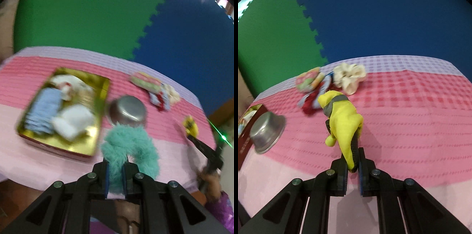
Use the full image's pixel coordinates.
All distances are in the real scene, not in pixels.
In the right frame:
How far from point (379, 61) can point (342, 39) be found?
186 mm

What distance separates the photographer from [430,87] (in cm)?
21.4

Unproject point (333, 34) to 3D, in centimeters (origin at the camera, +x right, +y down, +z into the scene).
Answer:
(-8.8, -35.1, 37.0)

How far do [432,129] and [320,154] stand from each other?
0.588ft

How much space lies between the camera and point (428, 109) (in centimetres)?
17.0

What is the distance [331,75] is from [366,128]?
0.193 meters

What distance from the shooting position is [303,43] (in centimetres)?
40.5

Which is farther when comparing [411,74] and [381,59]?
[381,59]

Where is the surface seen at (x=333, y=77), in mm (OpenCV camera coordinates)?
(-57, -106, 283)

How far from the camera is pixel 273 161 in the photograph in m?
0.163

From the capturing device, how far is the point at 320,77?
266mm

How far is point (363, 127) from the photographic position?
0.178 m

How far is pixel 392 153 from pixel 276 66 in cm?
72.9

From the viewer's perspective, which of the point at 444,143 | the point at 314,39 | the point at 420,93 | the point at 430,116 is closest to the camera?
the point at 444,143

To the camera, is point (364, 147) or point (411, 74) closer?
point (364, 147)

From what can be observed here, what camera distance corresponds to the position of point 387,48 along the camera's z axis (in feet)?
1.232

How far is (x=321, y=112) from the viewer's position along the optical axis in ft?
0.757
